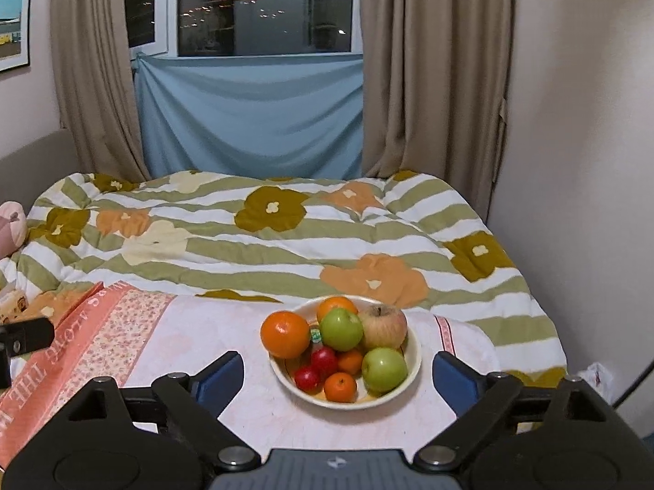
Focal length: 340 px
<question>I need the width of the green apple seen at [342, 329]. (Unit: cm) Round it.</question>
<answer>Just about 5 centimetres.</answer>
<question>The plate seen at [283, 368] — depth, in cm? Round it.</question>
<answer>Approximately 42 centimetres.</answer>
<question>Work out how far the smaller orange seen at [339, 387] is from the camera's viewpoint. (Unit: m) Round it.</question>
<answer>About 0.39 metres.</answer>
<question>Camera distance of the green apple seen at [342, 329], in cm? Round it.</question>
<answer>That's 40 centimetres.</answer>
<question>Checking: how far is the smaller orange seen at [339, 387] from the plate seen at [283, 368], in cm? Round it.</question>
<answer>Roughly 8 centimetres in a straight line.</answer>
